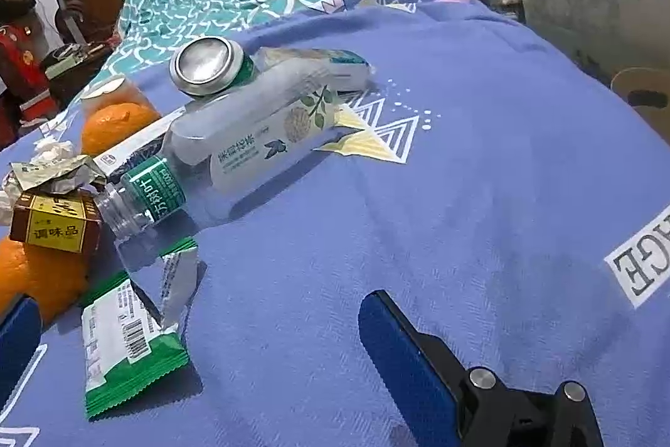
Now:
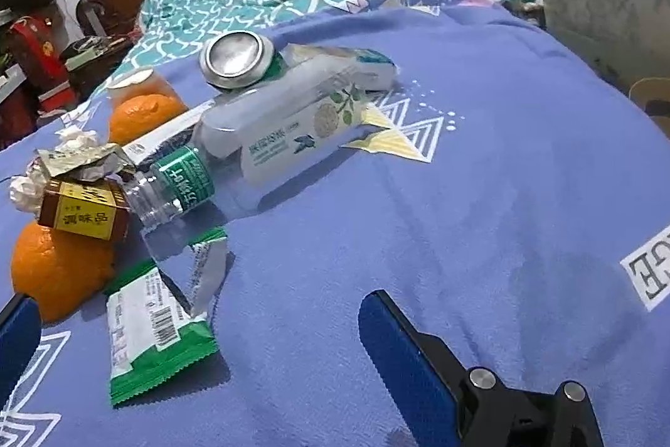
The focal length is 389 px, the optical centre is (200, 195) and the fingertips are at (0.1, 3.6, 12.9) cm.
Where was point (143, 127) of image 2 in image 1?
[115, 137]
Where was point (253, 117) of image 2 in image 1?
[223, 124]
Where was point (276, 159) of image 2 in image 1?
[246, 166]
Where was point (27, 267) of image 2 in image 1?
[2, 282]
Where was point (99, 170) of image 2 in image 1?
[70, 182]
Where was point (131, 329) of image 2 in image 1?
[104, 342]
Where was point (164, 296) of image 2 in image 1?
[136, 308]
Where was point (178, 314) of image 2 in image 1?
[149, 327]
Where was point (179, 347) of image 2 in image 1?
[150, 360]
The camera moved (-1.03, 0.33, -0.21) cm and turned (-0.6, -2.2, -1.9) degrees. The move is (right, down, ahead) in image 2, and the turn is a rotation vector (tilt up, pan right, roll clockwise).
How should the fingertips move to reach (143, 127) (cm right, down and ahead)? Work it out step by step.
Same point in image 1: (115, 137)
Lens distortion: too large to triangulate
Estimated depth ≈ 34.2 cm
Right of the camera = (x - centre x) * depth / focal length = (143 - 200) * 34.2 / 389 = -5.0 cm
Down from the camera = (y - centre y) * depth / focal length = (127 - 195) * 34.2 / 389 = -6.0 cm
From the fingertips = (right, down, depth) - fingertips = (-5.0, -6.0, 34.2) - (0.1, 3.6, 12.9) = (-5.1, -9.6, 21.3) cm
Would the fingertips close on that exact spot? no
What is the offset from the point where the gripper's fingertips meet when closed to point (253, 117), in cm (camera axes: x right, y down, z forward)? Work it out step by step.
Same point in image 1: (223, 124)
Lens distortion: too large to triangulate
Estimated depth ≈ 27.2 cm
Right of the camera ≈ 3.8 cm
Down from the camera ≈ -5.6 cm
From the fingertips = (right, down, depth) - fingertips = (3.8, -5.6, 27.2) - (0.1, 3.6, 12.9) = (3.7, -9.2, 14.3) cm
Would the fingertips close on that exact spot? no
